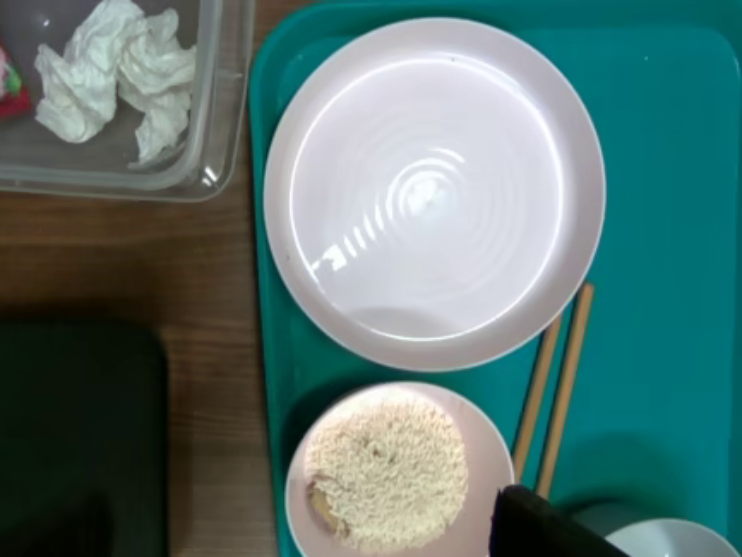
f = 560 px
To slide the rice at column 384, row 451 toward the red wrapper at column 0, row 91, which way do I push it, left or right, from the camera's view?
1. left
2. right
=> 1. left
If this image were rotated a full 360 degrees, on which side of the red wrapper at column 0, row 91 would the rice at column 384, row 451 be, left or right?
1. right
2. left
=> 1. right
